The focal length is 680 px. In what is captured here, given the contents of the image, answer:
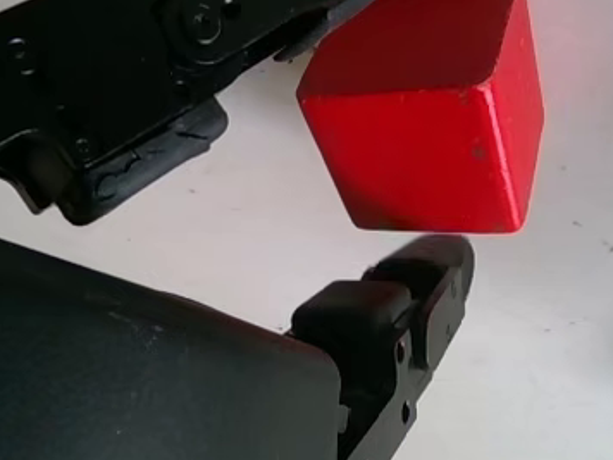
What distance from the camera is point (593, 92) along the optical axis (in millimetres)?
166

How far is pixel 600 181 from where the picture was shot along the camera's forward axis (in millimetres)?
187

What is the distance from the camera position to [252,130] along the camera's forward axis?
0.705ft

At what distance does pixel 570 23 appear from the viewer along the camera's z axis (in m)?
0.154

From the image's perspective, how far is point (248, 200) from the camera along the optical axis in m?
0.241

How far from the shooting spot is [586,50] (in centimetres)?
15.8

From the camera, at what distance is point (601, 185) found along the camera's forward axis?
0.613 ft

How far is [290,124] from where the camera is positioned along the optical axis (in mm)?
207

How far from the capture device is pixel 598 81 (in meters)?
0.163
